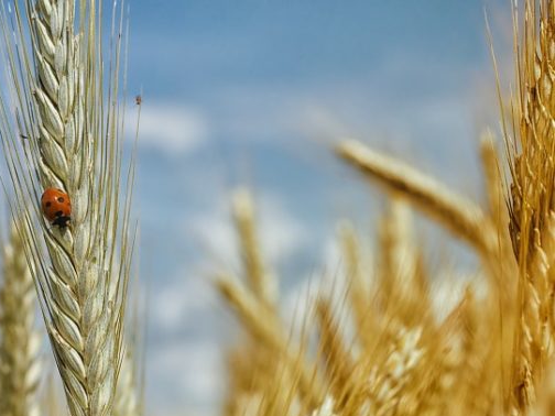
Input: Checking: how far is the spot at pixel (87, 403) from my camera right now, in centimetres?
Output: 24.7 cm
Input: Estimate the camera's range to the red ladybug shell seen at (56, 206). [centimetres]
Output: 24.3 cm
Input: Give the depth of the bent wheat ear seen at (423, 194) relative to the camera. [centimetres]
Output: 45.1 cm
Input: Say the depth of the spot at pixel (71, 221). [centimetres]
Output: 24.8 cm
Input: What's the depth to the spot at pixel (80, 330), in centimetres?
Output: 24.8 cm
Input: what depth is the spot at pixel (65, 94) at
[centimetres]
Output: 24.8 cm
